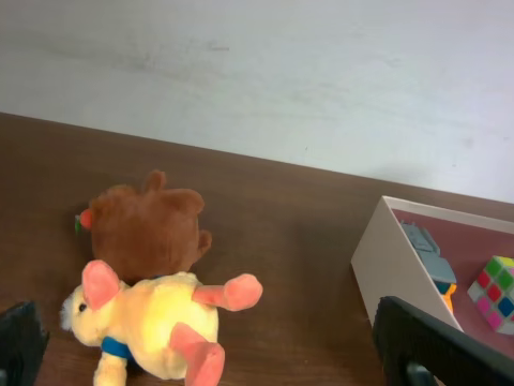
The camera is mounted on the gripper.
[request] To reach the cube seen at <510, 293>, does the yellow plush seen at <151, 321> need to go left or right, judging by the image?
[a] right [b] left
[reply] [a]
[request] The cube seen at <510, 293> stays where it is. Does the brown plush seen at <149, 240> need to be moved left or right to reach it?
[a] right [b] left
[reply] [a]
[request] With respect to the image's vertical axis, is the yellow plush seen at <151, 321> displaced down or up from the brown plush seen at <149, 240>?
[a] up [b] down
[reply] [b]
